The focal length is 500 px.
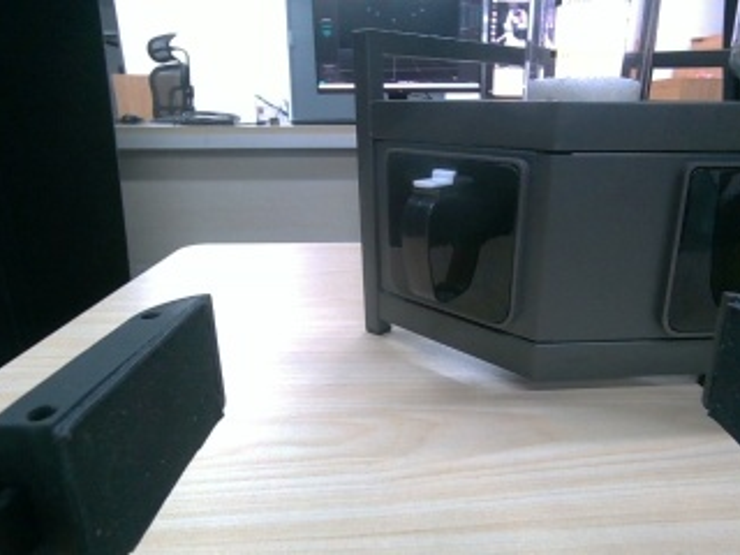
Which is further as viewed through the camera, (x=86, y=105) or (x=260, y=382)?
(x=86, y=105)

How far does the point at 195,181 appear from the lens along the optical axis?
5.294 feet

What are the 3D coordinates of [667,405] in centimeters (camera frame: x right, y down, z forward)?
(15.1, 6.5, 24.3)

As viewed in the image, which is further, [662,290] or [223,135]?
[223,135]

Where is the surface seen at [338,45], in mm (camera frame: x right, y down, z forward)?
(-110, -846, 1830)

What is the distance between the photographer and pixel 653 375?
0.810ft

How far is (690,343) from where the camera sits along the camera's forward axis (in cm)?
24.2

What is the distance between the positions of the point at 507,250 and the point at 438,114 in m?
0.076

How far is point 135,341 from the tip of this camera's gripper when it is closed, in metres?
0.064

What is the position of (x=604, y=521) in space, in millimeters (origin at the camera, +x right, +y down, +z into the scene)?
(84, 87, 171)

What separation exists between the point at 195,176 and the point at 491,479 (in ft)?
5.190

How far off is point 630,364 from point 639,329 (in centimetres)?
1.9

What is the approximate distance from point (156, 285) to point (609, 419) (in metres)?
0.383

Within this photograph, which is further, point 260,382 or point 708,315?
point 260,382

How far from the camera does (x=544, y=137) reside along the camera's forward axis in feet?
0.700

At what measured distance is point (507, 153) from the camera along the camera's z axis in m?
0.228

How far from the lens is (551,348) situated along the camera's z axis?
0.241 m

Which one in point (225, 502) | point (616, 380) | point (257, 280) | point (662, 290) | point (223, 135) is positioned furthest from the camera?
point (223, 135)

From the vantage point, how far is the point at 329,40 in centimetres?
182.6

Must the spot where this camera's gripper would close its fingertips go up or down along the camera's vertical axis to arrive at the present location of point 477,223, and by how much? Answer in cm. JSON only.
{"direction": "up", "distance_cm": 3.4}

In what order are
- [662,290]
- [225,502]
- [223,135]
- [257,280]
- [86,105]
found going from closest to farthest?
[225,502]
[662,290]
[257,280]
[86,105]
[223,135]

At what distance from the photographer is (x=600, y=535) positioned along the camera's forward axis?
166 millimetres

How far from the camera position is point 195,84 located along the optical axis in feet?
9.969

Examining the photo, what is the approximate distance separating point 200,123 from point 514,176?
5.144 ft

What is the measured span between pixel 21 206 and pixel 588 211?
1.464 m

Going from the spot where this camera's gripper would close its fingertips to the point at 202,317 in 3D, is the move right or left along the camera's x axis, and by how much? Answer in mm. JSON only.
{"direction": "left", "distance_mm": 48}

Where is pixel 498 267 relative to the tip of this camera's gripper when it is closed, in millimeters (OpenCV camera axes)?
(44, -12, 134)
